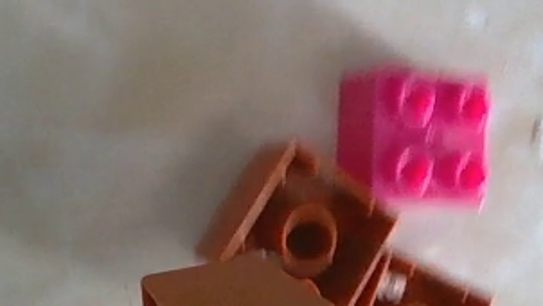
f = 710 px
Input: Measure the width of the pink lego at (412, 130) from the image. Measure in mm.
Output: 35 mm.
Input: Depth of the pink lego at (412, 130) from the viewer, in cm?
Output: 16.5 cm.
